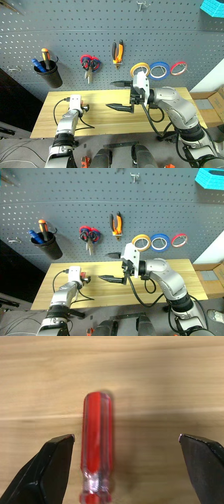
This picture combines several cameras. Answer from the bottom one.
depth offset point (53, 417) relative to the screwdriver at (96, 450)	4.2 centimeters
estimated depth of point (86, 363)	19.2 centimeters
point (61, 347) depth (from camera)	20.3 centimeters
point (124, 418) to the screwdriver at (96, 450) straight line	4.9 centimeters
point (188, 461) or point (124, 418) farther away	point (124, 418)
